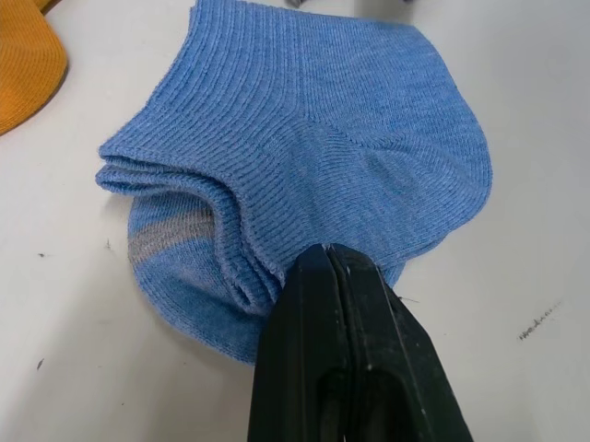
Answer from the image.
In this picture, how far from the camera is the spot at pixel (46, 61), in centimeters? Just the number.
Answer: 12.8
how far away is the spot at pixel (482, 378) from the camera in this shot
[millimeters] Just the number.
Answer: 95
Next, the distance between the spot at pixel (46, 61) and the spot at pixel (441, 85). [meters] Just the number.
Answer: 0.143
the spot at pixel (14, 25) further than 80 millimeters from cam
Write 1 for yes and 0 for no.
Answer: 1
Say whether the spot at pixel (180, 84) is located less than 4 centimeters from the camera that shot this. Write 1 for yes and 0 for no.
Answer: 0
